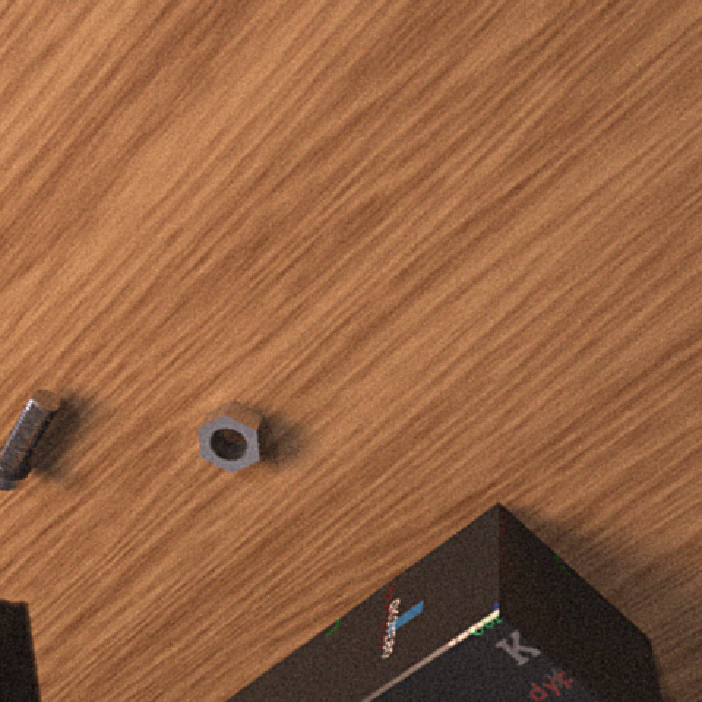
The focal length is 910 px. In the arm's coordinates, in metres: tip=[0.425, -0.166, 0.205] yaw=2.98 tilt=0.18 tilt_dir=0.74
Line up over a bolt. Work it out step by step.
Bolt: at (19, 443)
Going straight down, the gripper lands at: (487, 246)
Offset right in the image ≈ -0.124 m
Offset up in the image ≈ -0.060 m
Image right, in the arm's axes = (cos(yaw), sin(yaw)) = (cos(2.98), sin(2.98)) = (-0.987, 0.161)
Image up, in the arm's axes = (-sin(yaw), cos(yaw)) = (-0.161, -0.987)
Move = offset right · image right + offset up · image up = -0.124 · (-0.987, 0.161) + (-0.060) · (-0.161, -0.987) = (0.132, 0.039) m
Target = tip + move = (0.425, -0.166) + (0.132, 0.039) = (0.557, -0.127) m
Length of the move = √(0.132² + 0.039²) = 0.138 m
Lined up before the move (within 0.02 m)? 0.138 ≥ 0.02, so no
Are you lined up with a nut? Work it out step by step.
Nut: at (227, 449)
Going straight down, the gripper lands at: (487, 246)
Offset right in the image ≈ -0.068 m
Offset up in the image ≈ -0.061 m
Image right, in the arm's axes = (cos(yaw), sin(yaw)) = (cos(2.98), sin(2.98)) = (-0.987, 0.161)
Image up, in the arm's axes = (-sin(yaw), cos(yaw)) = (-0.161, -0.987)
Move = offset right · image right + offset up · image up = -0.068 · (-0.987, 0.161) + (-0.061) · (-0.161, -0.987) = (0.077, 0.049) m
Target = tip + move = (0.425, -0.166) + (0.077, 0.049) = (0.502, -0.117) m
Length of the move = √(0.077² + 0.049²) = 0.091 m
Lined up (within 0.02 m)? 0.091 ≥ 0.02, so no
